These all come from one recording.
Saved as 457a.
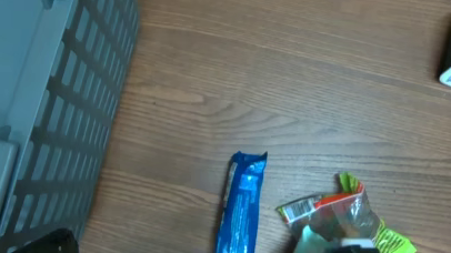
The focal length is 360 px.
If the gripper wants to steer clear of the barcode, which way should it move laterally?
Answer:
Left
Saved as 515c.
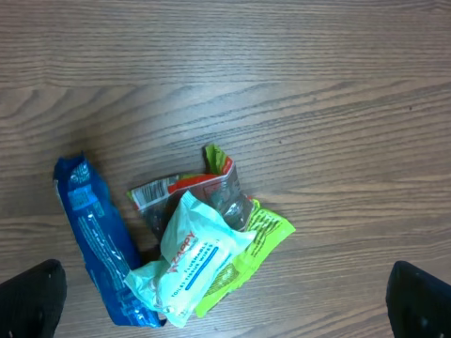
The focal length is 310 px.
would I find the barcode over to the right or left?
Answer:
Left
